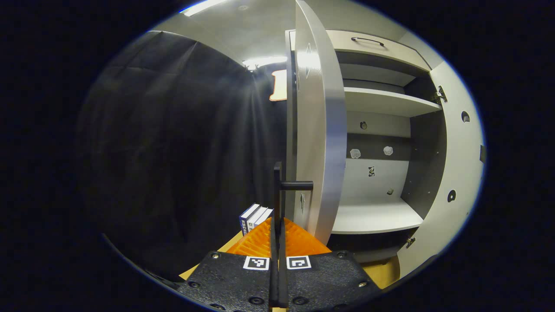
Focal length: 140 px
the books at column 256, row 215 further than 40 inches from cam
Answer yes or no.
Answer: No.
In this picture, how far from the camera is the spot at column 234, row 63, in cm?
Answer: Approx. 72.8 centimeters.
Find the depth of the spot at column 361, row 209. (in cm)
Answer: Approx. 43.8 centimeters.
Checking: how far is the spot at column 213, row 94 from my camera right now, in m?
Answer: Approx. 0.648 meters.
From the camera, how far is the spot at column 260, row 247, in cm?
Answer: Approx. 8.1 centimeters.
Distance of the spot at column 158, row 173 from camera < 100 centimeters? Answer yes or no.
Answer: Yes.
